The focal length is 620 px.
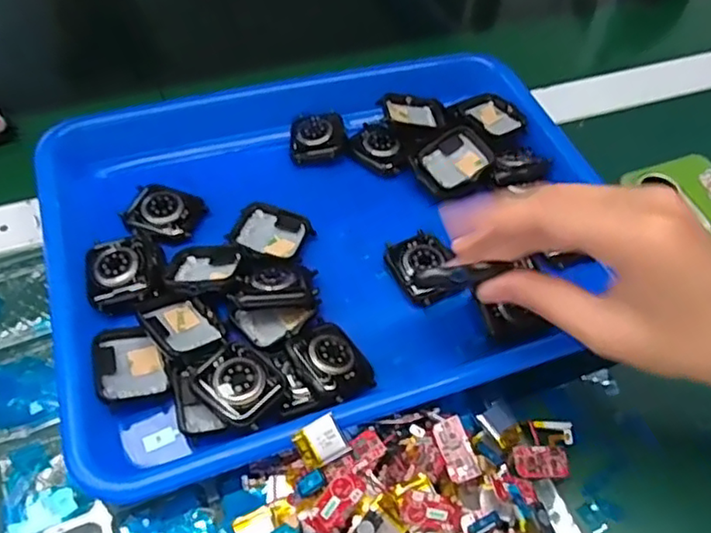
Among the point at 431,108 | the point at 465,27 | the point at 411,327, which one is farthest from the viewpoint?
the point at 465,27

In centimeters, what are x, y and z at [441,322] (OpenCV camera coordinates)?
(4.9, 3.2, 35.1)

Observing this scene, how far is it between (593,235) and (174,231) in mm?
235

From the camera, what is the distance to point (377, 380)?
0.323 metres

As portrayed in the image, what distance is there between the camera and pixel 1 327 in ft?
1.130

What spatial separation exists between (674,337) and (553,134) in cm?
20.6

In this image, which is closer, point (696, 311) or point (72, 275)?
point (696, 311)

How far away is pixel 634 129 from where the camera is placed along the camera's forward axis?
60.6 centimetres

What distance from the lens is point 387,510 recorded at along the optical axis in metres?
0.268

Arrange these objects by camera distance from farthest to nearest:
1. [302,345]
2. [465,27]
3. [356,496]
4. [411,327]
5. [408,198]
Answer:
[465,27], [408,198], [411,327], [302,345], [356,496]

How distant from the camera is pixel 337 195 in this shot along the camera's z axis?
398mm

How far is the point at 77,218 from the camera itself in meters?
0.359

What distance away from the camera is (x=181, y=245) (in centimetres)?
36.2

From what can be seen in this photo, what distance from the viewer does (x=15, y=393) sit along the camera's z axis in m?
0.326

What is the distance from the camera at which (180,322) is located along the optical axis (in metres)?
0.333

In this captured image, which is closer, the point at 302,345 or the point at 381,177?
the point at 302,345

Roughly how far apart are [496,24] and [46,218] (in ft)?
5.210

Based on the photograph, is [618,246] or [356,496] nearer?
[618,246]

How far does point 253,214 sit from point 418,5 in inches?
81.90

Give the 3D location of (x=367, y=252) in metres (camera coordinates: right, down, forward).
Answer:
(0.007, -0.009, 0.372)

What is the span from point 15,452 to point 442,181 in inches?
11.10

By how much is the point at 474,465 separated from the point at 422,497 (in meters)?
0.032

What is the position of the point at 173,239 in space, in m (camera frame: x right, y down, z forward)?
(-0.108, -0.016, 0.368)
